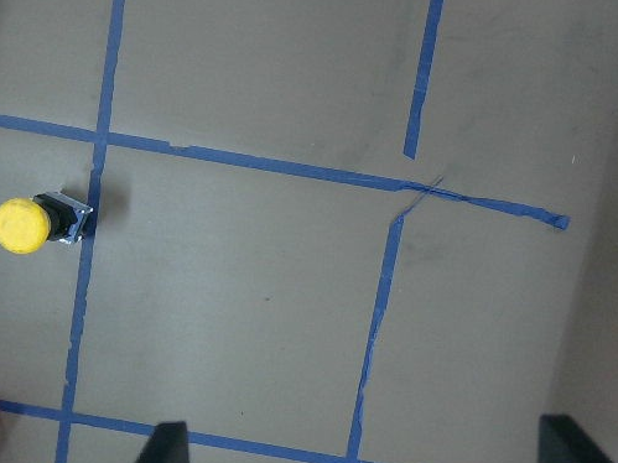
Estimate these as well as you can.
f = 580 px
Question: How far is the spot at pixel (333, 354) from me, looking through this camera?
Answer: 47.5 cm

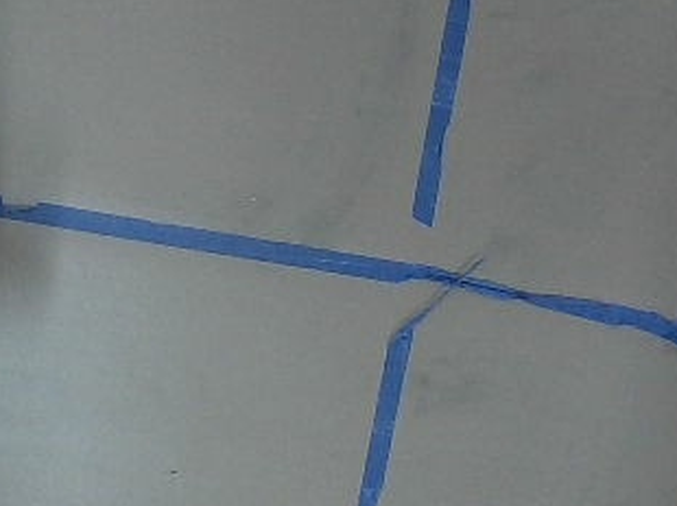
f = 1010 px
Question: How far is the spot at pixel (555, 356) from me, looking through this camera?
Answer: 47.0 cm

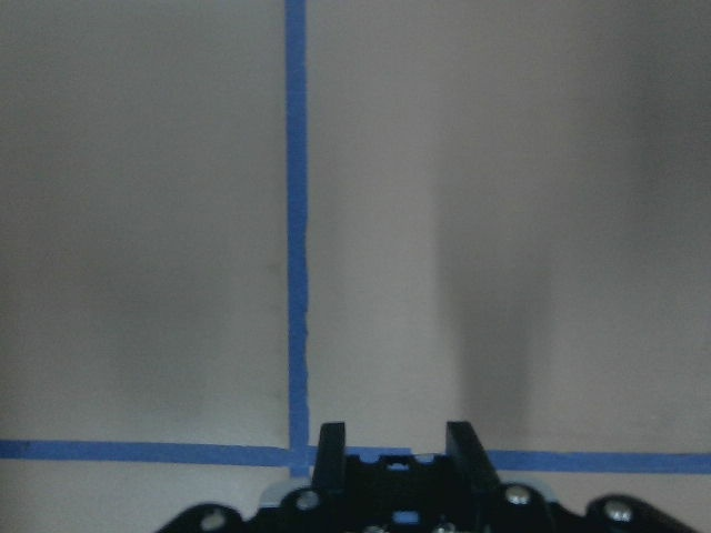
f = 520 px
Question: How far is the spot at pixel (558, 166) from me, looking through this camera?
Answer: 23.5 cm

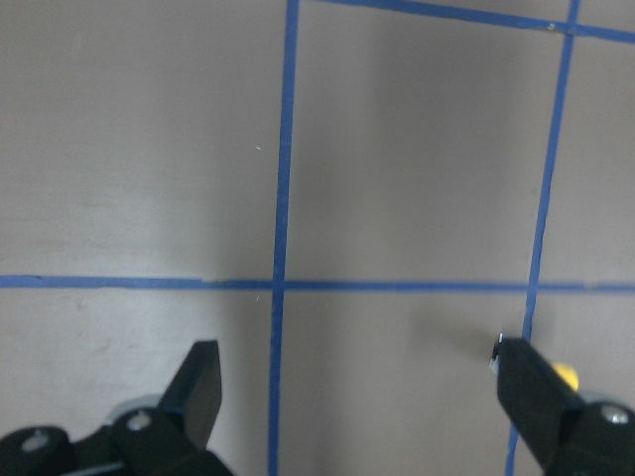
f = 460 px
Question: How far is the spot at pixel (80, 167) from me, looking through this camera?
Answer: 35.6 cm

